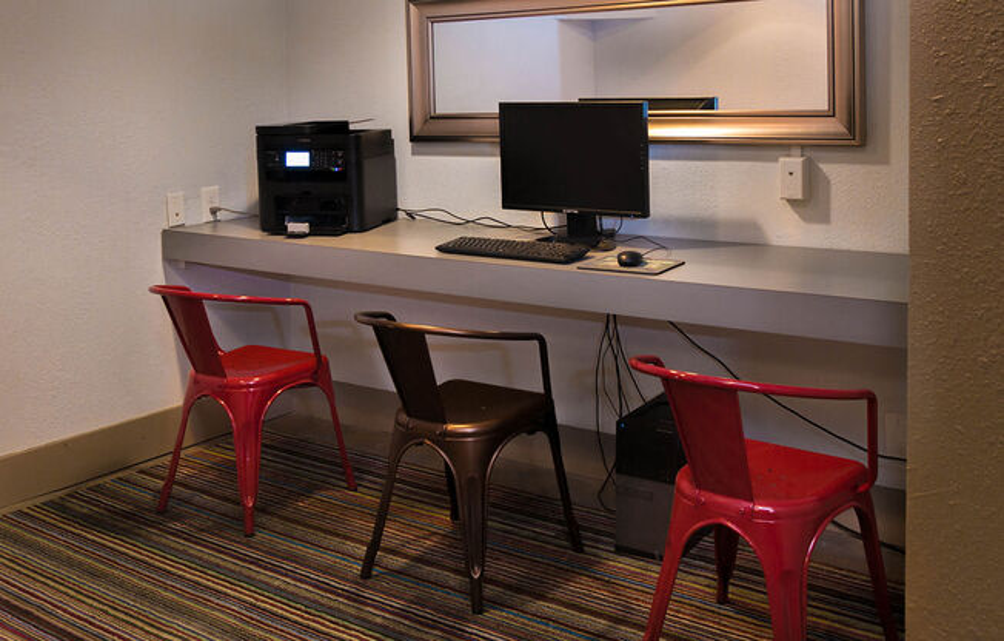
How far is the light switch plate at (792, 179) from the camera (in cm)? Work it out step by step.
Edge pixels: (794, 156), (794, 202)
True size ≈ 12.3 cm
Size in the image = 202 - 156 = 46 px
Focal length ≈ 1050 px
Distance from the camera = focal length * true size / size in the image = 1050 * 12.3 / 46 = 280.8 cm
